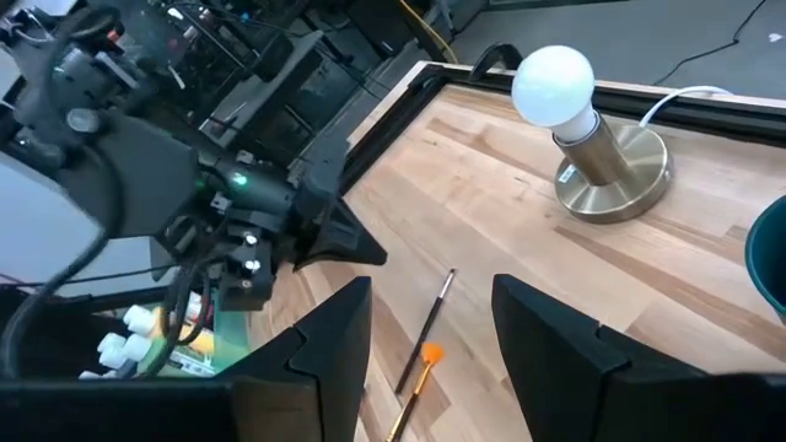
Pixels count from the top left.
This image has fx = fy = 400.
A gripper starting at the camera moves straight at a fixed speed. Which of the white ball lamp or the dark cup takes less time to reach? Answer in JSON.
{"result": "the dark cup"}
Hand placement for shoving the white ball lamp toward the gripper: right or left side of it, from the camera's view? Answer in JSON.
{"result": "right"}
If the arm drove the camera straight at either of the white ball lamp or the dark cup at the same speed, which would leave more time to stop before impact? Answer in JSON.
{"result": "the white ball lamp"}
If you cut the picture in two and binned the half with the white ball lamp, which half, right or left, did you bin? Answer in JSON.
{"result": "right"}
